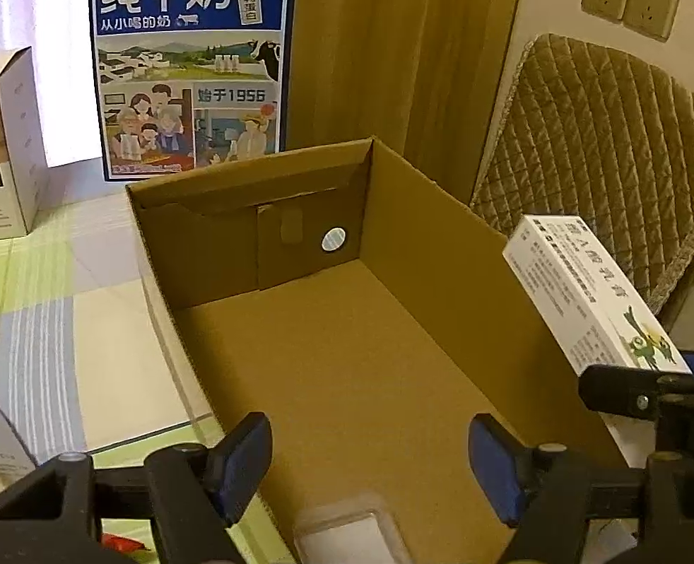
**Give me the range from the camera to point (160, 139). Measure in cm.**
around 57.0cm

**Give me the range from the camera to point (112, 345). Measure in cm.**
around 40.2cm

**Give me the range from the camera to point (620, 68). Measure in cm.**
around 64.4cm

**Give me the range from the camera to point (159, 436). Measure in cm.**
around 34.3cm

**Give me the range from the camera to point (404, 208). Measure in cm.**
around 42.3cm

